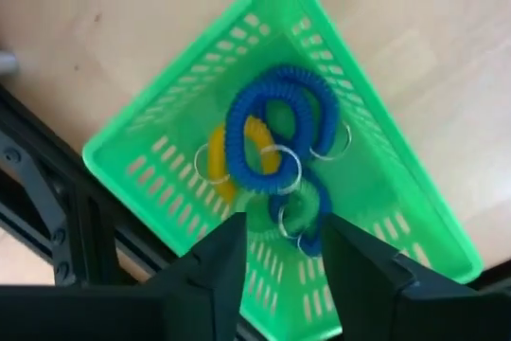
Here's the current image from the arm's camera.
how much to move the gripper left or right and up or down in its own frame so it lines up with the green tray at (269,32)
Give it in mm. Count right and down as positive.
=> -3, -69
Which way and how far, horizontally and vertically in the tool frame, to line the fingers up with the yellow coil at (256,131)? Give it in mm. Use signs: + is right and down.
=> -9, -22
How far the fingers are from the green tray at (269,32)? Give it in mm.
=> 99
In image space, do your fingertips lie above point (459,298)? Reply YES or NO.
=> YES
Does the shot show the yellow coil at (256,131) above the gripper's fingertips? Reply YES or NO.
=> YES
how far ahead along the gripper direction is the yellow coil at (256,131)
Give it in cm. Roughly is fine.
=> 6
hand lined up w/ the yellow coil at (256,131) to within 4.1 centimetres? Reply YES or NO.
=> YES
